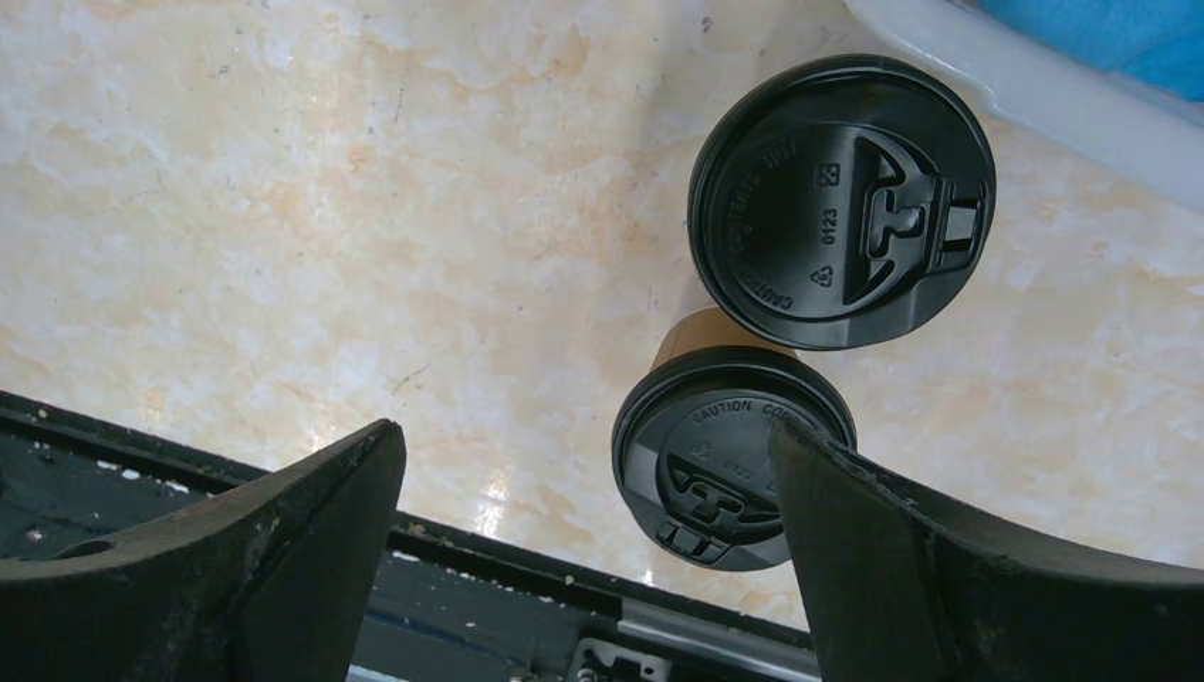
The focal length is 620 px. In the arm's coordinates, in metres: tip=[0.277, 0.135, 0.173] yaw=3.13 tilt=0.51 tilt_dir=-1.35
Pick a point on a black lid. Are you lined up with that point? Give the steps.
Black lid: at (842, 183)
Going straight down, the gripper lands at: (634, 267)
Error right in the image ≈ 0.065 m
Error up in the image ≈ 0.053 m
Image right, in the arm's axes = (cos(yaw), sin(yaw)) = (cos(3.13), sin(3.13)) = (-1.000, 0.012)
Image up, in the arm's axes = (-sin(yaw), cos(yaw)) = (-0.012, -1.000)
Move = error right × image right + error up × image up = 0.065 × (-1.000, 0.012) + 0.053 × (-0.012, -1.000) = (-0.066, -0.052) m
Target = tip + move = (0.277, 0.135) + (-0.066, -0.052) = (0.211, 0.083) m
Length of the move = √((-0.066)² + (-0.052)²) = 0.084 m
Lined up (within 0.02 m)? 0.084 ≥ 0.02, so no
